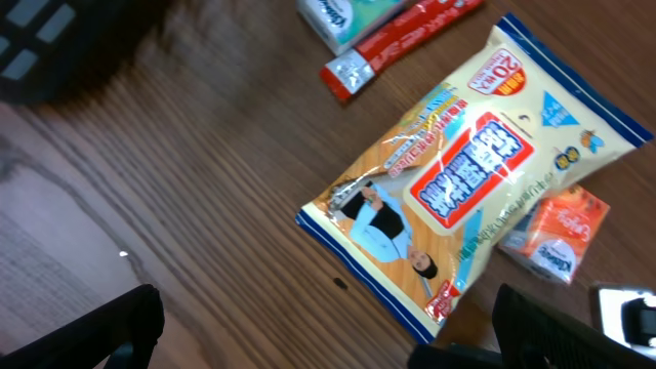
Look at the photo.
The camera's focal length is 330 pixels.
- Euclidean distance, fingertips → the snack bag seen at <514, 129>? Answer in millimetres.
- 199 mm
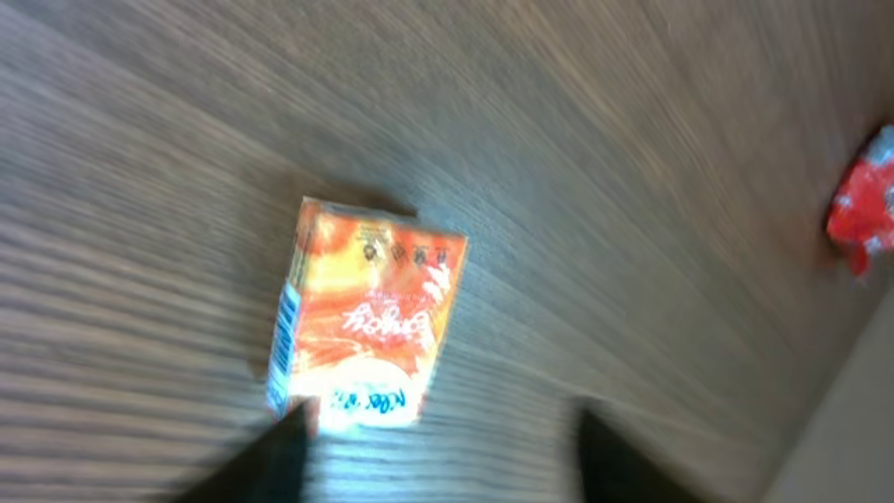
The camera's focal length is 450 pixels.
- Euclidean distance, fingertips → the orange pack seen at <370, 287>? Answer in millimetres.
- 54 mm
